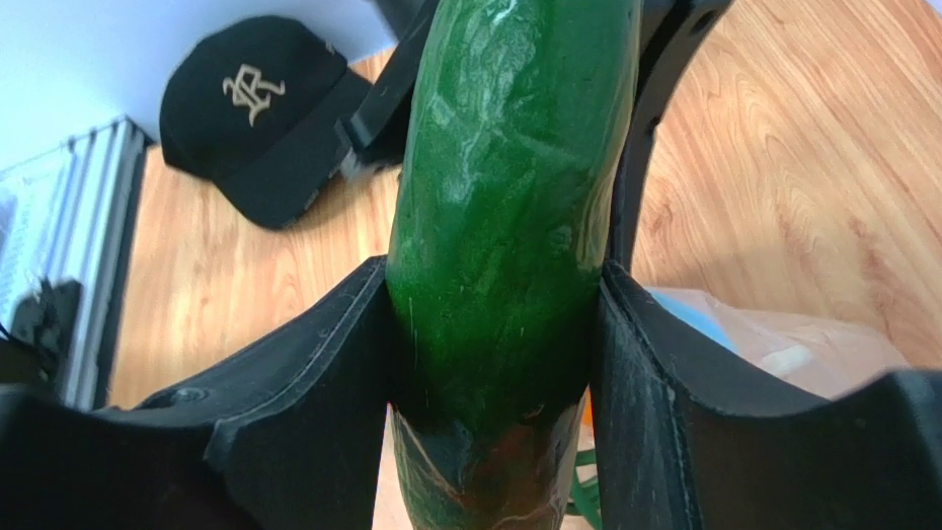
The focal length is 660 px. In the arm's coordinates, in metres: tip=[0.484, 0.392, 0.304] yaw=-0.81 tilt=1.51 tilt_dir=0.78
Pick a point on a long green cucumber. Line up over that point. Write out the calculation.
Long green cucumber: pixel (523, 91)
Going straight down, the gripper lands at: (483, 274)
Offset right in the picture ≈ 0.022 m
Offset up in the picture ≈ -0.002 m
Picture right, in the arm's axes = (cos(yaw), sin(yaw)) = (cos(-0.81), sin(-0.81)) = (0.689, -0.724)
Picture up, in the arm's axes = (-sin(yaw), cos(yaw)) = (0.724, 0.689)
Move = offset right * picture right + offset up * picture up = 0.022 * (0.689, -0.724) + (-0.002) * (0.724, 0.689) = (0.014, -0.017) m
Goal = tip + move = (0.484, 0.392) + (0.014, -0.017) = (0.498, 0.375) m
Distance to move = sqrt(0.014^2 + (-0.017)^2) = 0.022 m
Lined up before moving (within 0.02 m)? 0.022 >= 0.02, so no
